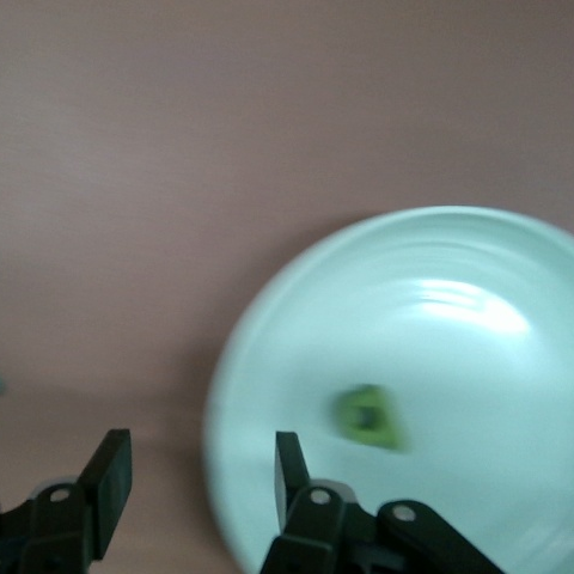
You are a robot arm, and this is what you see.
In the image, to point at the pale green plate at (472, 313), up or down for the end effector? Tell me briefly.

Up from the camera's view.

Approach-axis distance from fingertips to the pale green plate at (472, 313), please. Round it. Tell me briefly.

About 0.05 m, forward only.

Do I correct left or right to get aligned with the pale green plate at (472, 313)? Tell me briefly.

Looks like right.

